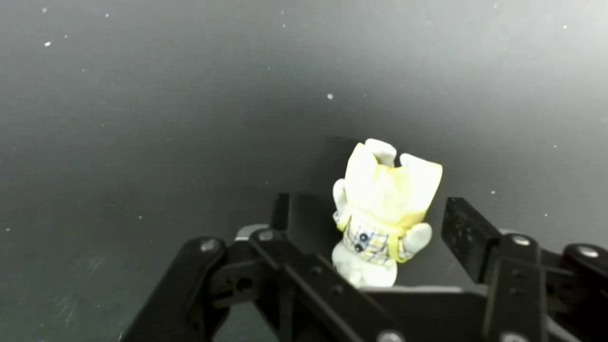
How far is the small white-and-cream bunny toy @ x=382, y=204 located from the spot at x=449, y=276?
Somewhere around 85 mm.

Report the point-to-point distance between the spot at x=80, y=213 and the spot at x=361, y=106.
Estimated: 148 mm.

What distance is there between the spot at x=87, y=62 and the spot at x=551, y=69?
Around 208 mm.

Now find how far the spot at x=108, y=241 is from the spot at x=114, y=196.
About 26 mm.

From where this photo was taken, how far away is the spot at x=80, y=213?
About 174 mm.

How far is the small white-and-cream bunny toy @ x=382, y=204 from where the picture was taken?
150 mm, roughly.

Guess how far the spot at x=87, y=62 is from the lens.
Roughly 150 mm from the viewpoint.

